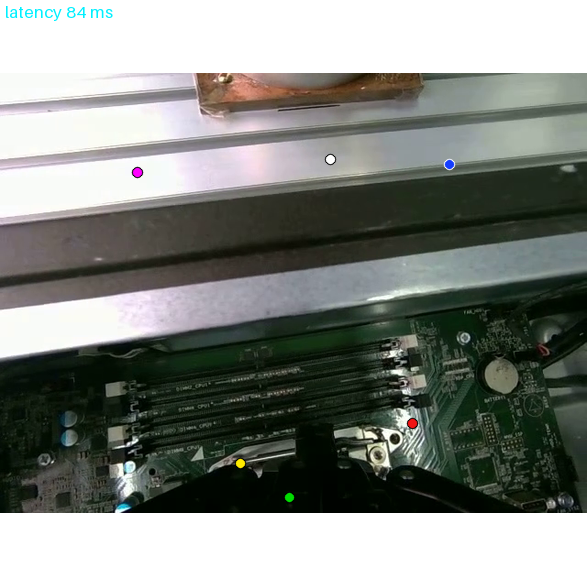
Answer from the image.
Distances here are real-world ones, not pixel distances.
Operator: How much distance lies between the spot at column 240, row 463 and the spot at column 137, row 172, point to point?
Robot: Approx. 0.192 m
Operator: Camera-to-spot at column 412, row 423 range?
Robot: Approx. 0.200 m
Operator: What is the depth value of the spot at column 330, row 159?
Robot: Approx. 0.252 m
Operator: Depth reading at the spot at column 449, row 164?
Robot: Approx. 0.257 m
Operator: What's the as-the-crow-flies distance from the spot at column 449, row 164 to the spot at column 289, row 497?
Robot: Approx. 0.246 m
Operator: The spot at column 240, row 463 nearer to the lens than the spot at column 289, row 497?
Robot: No
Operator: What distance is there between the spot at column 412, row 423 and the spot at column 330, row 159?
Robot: Approx. 0.178 m
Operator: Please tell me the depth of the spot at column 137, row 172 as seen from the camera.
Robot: Approx. 0.239 m
